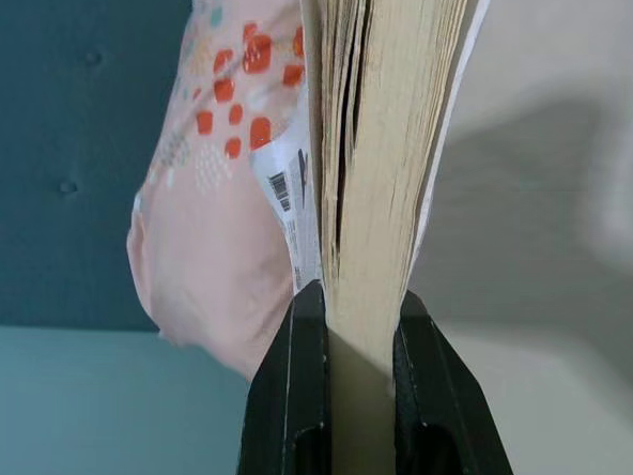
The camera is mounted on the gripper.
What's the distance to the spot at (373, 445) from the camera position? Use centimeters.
7.8 centimeters

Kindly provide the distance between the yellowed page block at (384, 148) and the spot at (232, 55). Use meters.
0.454 meters

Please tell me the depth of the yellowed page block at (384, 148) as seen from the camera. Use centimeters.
8.4 centimeters

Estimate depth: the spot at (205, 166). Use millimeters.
482 millimeters

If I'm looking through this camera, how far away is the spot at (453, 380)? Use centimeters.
7.2 centimeters

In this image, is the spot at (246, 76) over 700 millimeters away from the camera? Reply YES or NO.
NO

